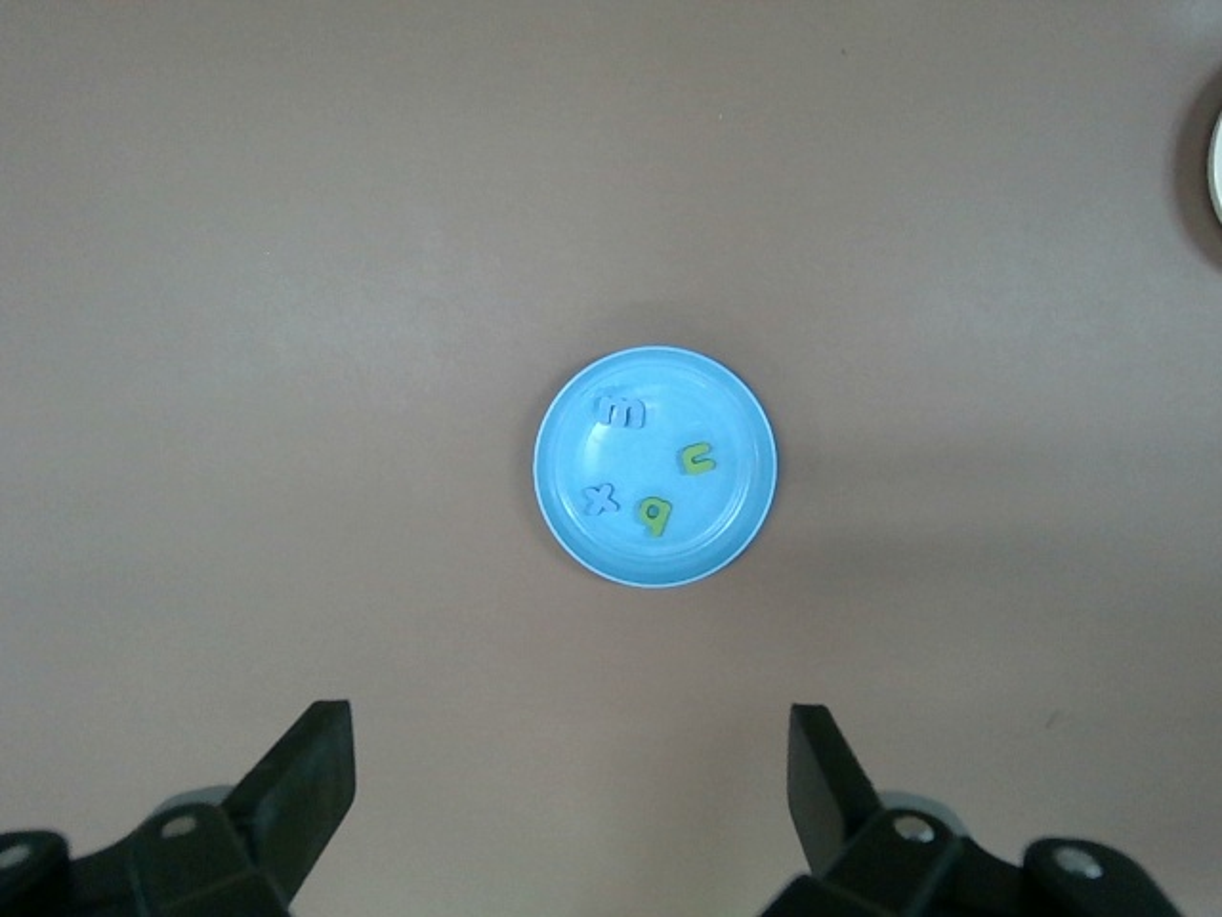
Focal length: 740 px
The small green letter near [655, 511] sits 632 millimeters from the camera.
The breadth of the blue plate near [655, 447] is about 198 millimeters.
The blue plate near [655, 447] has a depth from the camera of 627 millimeters.
